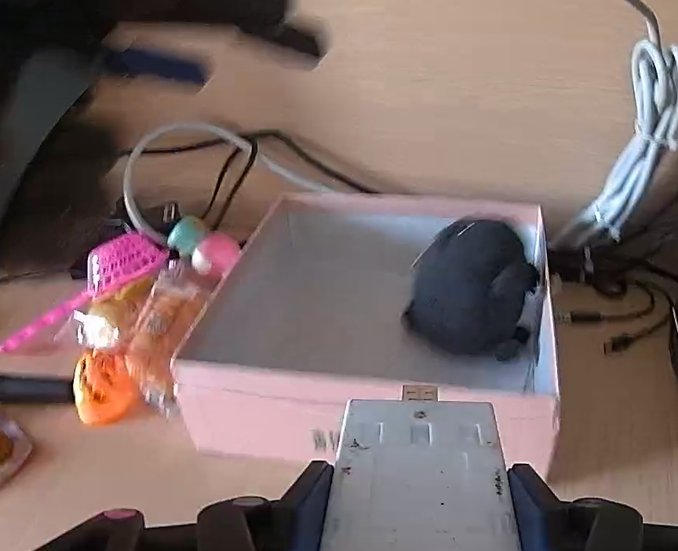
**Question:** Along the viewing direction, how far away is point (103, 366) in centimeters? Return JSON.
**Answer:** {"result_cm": 36}

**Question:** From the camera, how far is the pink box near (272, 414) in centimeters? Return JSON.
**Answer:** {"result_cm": 31}

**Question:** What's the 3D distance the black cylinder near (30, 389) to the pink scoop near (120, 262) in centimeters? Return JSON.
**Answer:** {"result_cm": 12}

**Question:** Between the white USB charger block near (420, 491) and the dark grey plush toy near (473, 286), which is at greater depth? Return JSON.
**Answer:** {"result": "dark grey plush toy"}

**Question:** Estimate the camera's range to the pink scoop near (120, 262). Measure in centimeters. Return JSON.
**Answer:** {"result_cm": 44}

